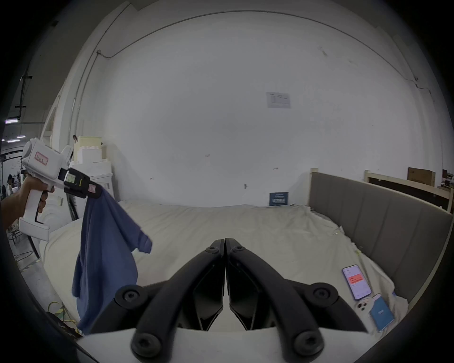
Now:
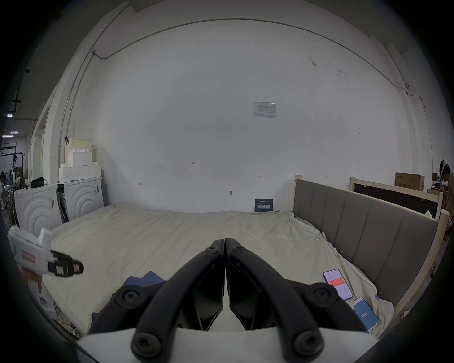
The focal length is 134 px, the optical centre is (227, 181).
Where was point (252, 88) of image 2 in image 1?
[264, 79]
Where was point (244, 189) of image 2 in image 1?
[259, 182]
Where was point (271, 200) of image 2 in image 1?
[286, 193]
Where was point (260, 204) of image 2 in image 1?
[275, 197]
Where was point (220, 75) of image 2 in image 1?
[230, 67]
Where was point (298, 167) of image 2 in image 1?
[313, 160]
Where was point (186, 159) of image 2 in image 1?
[199, 152]
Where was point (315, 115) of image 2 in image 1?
[329, 106]
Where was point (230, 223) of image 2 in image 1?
[246, 218]
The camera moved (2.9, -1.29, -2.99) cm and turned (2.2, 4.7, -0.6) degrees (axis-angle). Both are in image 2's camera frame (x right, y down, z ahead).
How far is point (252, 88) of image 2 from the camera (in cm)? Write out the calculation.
Same point in image 1: (264, 79)
Lens distortion: too large to triangulate
Estimated depth ~ 110.3 cm
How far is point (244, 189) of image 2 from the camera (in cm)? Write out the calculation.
Same point in image 1: (259, 182)
Lens distortion: small
Without the rotation = (259, 182) rotated by (-2.2, -4.7, 0.6) degrees = (248, 187)
Disparity in x = 248 - 244 = 4 px, too small to triangulate
Estimated depth ~ 122.2 cm
